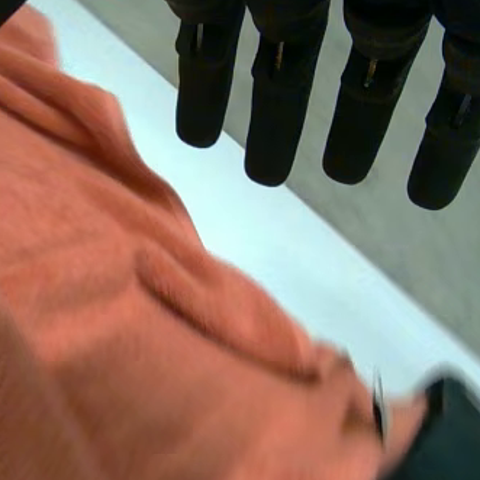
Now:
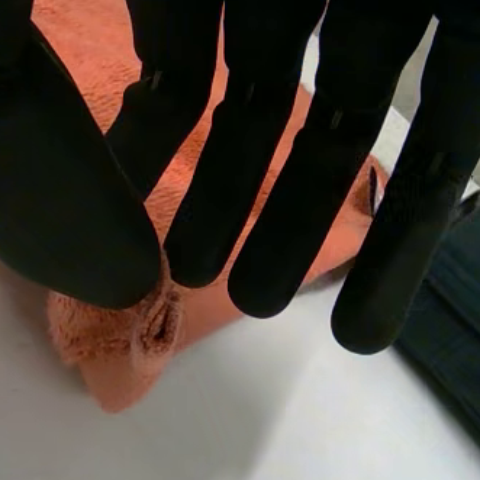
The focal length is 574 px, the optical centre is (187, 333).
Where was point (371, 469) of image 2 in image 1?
out of view
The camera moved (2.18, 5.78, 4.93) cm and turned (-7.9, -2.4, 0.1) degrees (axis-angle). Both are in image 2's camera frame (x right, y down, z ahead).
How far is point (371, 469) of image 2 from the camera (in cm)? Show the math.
Same point in image 1: out of view, so can't triangulate
Depth ≈ 20.3 cm
